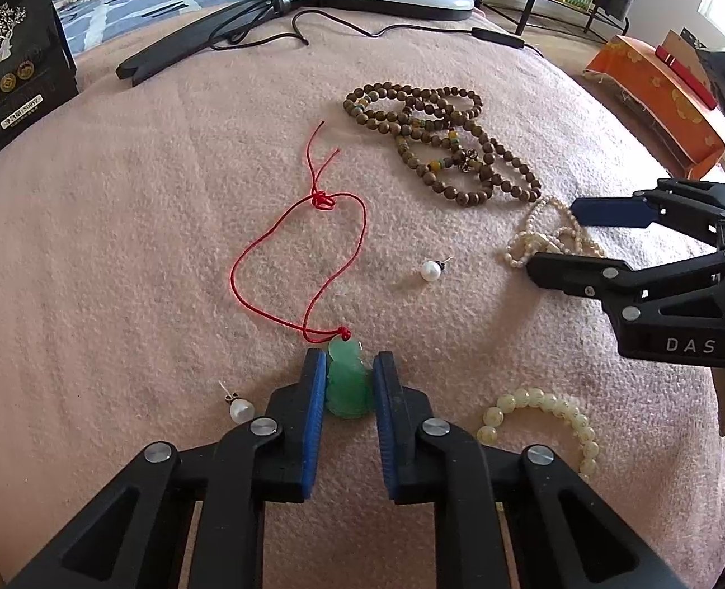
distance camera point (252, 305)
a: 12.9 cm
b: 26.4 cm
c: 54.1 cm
a
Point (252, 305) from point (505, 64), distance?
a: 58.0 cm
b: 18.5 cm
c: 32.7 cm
c
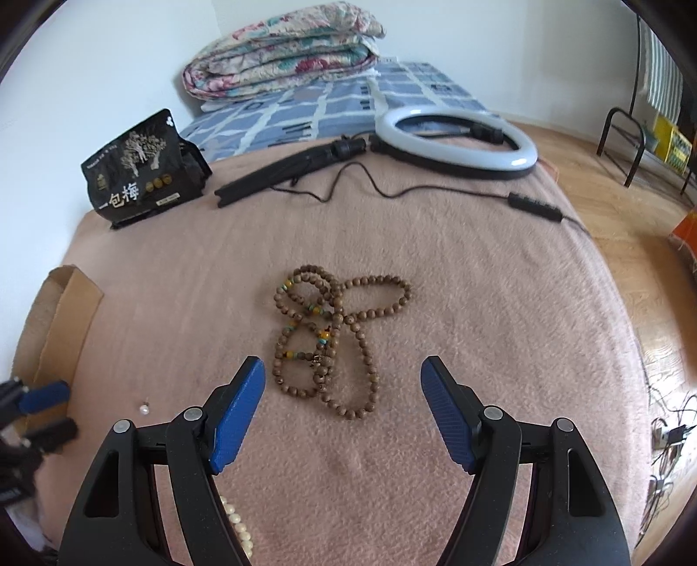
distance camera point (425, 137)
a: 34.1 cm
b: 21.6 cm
a
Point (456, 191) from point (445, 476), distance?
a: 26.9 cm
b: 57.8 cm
a
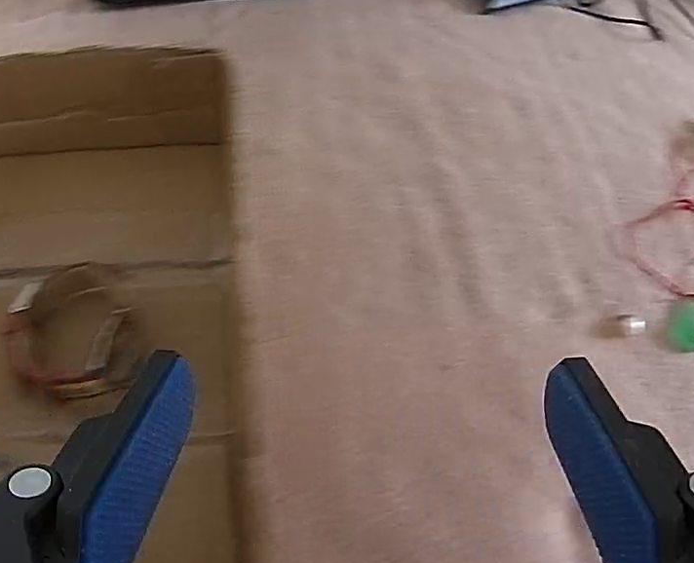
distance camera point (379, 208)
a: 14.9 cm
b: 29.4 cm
b
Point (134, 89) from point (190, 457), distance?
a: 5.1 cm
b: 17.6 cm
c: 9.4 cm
b
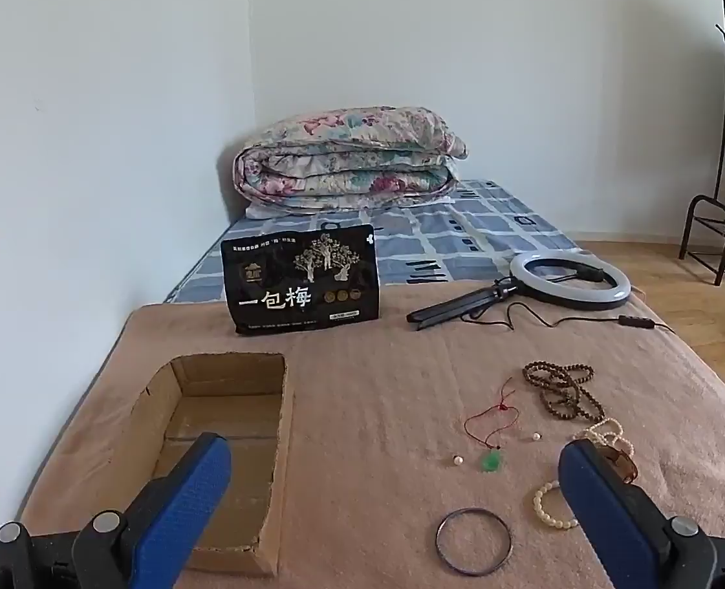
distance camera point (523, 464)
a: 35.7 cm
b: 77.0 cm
a
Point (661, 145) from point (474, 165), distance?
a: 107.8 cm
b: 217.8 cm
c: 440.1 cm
a
